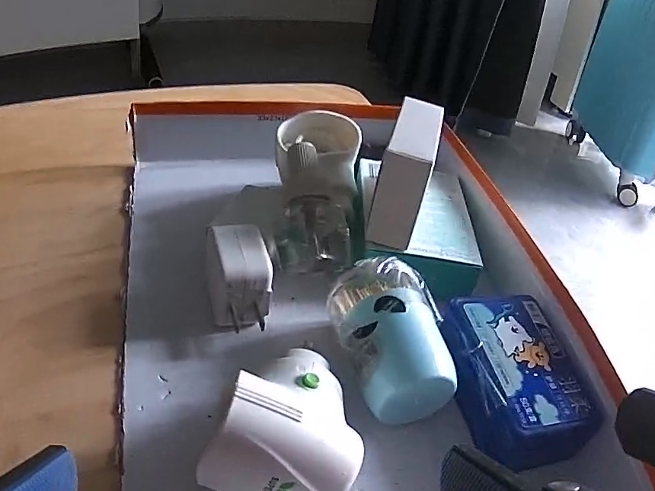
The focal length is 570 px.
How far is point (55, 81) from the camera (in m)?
1.325
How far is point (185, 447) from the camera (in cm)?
24.0
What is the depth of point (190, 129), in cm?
38.2
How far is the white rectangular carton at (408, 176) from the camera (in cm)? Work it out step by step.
Real size: about 2.5 cm
Edge pixels: (380, 168), (428, 182)
Size in pixels = sqrt((428 - 380)^2 + (182 - 168)^2) = 50 px
Depth = focal length * real size / size in pixels = 570 * 2.5 / 50 = 28.5 cm
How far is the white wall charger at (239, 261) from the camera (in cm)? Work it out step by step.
Real size: about 5.3 cm
Edge pixels: (239, 224), (241, 330)
Size in pixels = sqrt((241 - 239)^2 + (330 - 224)^2) = 106 px
Depth = focal length * real size / size in pixels = 570 * 5.3 / 106 = 28.5 cm
